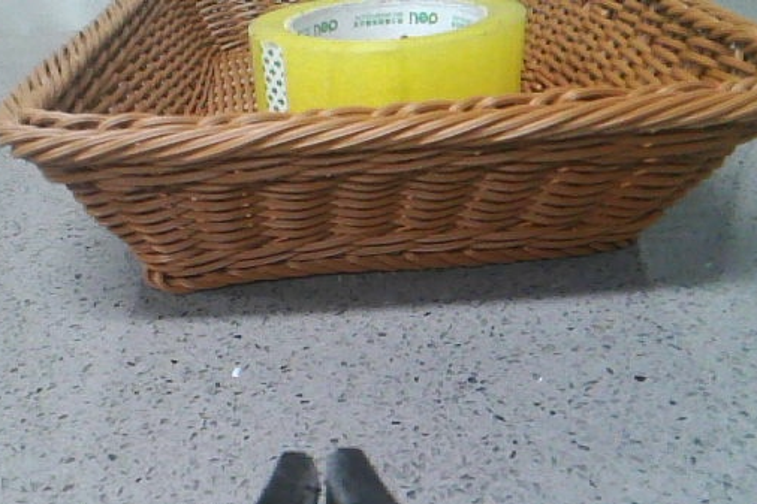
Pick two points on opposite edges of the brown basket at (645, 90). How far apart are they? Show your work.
Actual size ≈ 19.9 cm
Edge pixels: (12, 145), (735, 145)
Apparent size = 735 - 12 = 723 px
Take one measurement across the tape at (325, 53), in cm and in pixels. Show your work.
Actual size ≈ 10.2 cm
Edge pixels: (254, 59), (522, 40)
Apparent size = √((522 - 254)² + (59 - 40)²) = 269 px
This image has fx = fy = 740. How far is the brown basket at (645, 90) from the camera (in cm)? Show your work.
Depth = focal length × actual size / apparent size = 740 × 19.9 / 723 = 20.4 cm
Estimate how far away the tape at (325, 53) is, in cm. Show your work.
Depth = focal length × actual size / apparent size = 740 × 10.2 / 269 = 28.1 cm
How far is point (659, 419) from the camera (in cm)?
19.1
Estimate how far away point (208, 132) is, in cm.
19.4
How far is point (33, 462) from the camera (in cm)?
19.4
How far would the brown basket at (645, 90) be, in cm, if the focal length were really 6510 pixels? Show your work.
Depth = focal length × actual size / apparent size = 6510 × 19.9 / 723 = 179.2 cm
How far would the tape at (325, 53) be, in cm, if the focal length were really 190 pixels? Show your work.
Depth = focal length × actual size / apparent size = 190 × 10.2 / 269 = 7.2 cm
